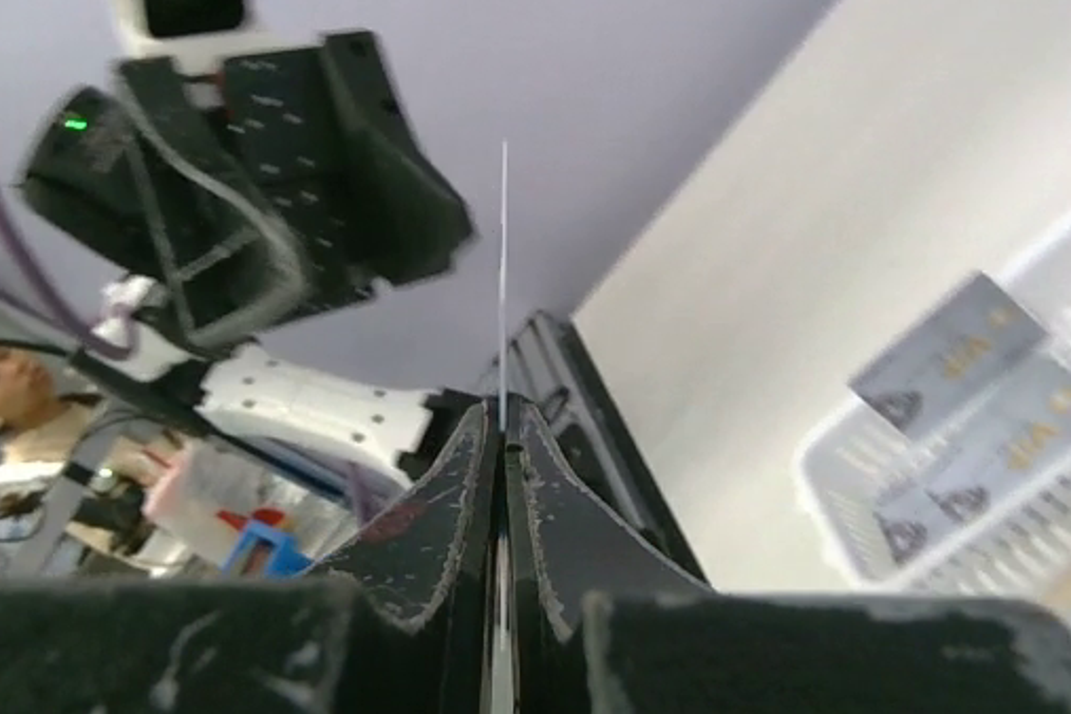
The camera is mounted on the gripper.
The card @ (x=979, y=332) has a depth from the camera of 16.0 in.
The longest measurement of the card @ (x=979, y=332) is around 3.3 in.
